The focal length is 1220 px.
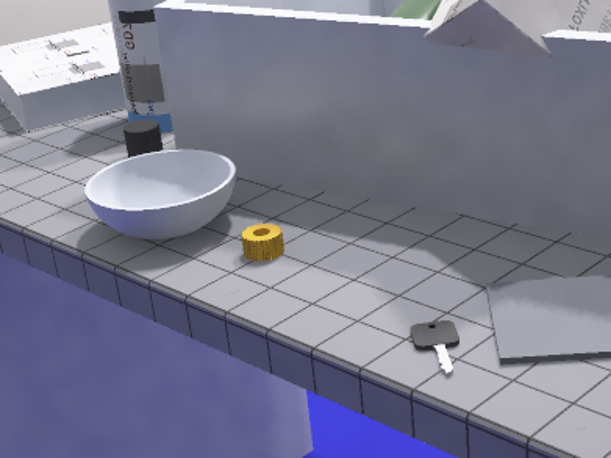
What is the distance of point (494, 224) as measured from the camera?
2.501 ft

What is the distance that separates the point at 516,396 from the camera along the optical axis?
0.587 meters

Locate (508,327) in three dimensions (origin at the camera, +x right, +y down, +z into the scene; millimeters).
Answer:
(107, 52, 639)

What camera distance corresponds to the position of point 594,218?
729mm

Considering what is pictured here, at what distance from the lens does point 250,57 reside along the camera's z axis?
823 mm

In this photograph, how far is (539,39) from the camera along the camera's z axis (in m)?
0.700

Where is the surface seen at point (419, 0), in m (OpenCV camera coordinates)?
(0.084, -0.167, 0.911)

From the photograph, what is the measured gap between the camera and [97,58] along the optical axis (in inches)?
41.90

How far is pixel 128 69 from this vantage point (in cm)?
96.1

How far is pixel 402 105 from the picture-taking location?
2.531 feet

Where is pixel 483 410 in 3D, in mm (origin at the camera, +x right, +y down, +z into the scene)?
(85, 87, 579)

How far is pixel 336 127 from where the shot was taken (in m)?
0.807
